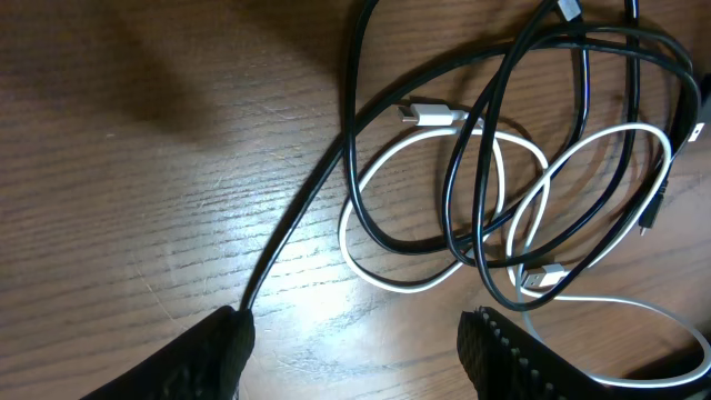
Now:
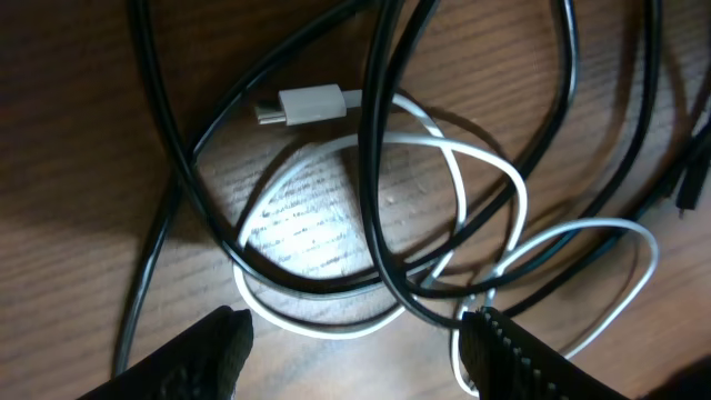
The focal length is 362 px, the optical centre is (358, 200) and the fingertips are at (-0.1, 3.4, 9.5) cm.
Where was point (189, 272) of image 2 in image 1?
[319, 221]
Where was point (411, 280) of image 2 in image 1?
[462, 251]
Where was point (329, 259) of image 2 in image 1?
[408, 227]
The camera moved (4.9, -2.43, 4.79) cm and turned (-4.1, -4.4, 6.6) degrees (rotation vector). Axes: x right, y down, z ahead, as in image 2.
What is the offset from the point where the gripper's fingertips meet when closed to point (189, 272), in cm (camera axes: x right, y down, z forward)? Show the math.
Match in image 1: (319, 221)
Lens distortion: small
Without the rotation = (319, 221) rotated by (4.1, 4.4, -6.6) degrees = (348, 198)
Parallax in x = 348 − 189 = 159 px
Pixels from centre = 348 − 358 = -10 px
Depth = (focal length × move right − pixels from centre × move ahead) ÷ parallax = (362 × 4.9 − (-10) × 4.79) ÷ 159 = (1773.8 − (-47.9)) ÷ 159 = 1821.7 ÷ 159 = 11.5 cm
Right of the camera = (x − centre x) × depth ÷ focal length = (189 − 358) × 11.5 ÷ 362 = -5.4 cm
Down from the camera = (y − centre y) × depth ÷ focal length = (272 − 200) × 11.5 ÷ 362 = 2.3 cm
From the fingertips = (right, down, depth) − fingertips = (-5.4, 2.3, 11.5) − (-0.1, 3.4, 9.5) = (-5.3, -1.1, 2.0) cm
Would the fingertips close on that exact spot? no
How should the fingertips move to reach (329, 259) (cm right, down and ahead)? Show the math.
Match in image 1: (408, 227)
Lens distortion: small
Without the rotation = (408, 227) rotated by (4.1, 4.4, -6.6) degrees = (438, 194)
Parallax in x = 438 − 329 = 109 px
Pixels from centre = 438 − 358 = 80 px
Depth = (focal length × move right − pixels from centre × move ahead) ÷ parallax = (362 × 4.9 − 80 × 4.79) ÷ 109 = (1773.8 − 383.2) ÷ 109 = 1390.6 ÷ 109 = 12.8 cm
Right of the camera = (x − centre x) × depth ÷ focal length = (329 − 358) × 12.8 ÷ 362 = -1.0 cm
Down from the camera = (y − centre y) × depth ÷ focal length = (259 − 200) × 12.8 ÷ 362 = 2.1 cm
From the fingertips = (right, down, depth) − fingertips = (-1.0, 2.1, 12.8) − (-0.1, 3.4, 9.5) = (-0.9, -1.3, 3.3) cm
Would the fingertips close on that exact spot? no
